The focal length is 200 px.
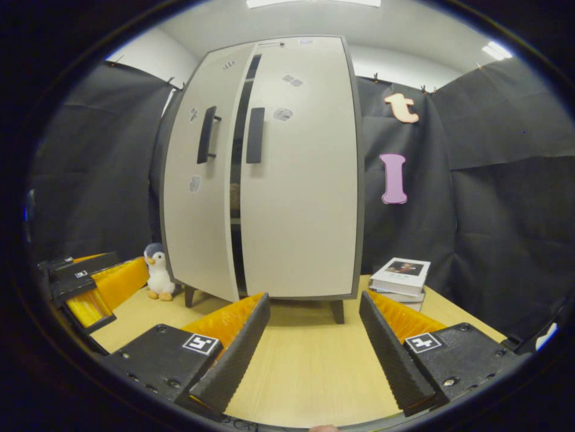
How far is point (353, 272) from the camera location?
0.409 metres

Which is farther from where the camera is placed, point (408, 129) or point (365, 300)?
point (408, 129)

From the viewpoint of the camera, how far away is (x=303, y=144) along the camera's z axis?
0.380m

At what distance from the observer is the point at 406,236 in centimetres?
89.0

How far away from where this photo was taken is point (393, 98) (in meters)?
0.851

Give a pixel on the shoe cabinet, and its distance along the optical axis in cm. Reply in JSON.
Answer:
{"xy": [291, 180], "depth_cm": 38.7}

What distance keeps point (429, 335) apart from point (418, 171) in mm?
1080

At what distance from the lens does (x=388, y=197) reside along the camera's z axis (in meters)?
0.873

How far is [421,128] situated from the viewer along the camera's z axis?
818 millimetres

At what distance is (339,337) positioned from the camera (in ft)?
1.175

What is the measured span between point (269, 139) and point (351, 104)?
0.227 m

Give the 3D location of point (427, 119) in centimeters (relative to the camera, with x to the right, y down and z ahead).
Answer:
(84.9, -70.4, 81.0)

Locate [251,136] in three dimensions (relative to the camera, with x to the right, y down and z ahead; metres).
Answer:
(-0.076, -0.178, 0.348)

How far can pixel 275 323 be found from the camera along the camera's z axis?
437 mm

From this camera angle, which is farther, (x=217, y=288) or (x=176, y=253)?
(x=176, y=253)

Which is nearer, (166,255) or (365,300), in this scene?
(365,300)

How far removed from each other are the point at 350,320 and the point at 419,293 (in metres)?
0.227

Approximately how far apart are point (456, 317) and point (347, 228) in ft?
1.634
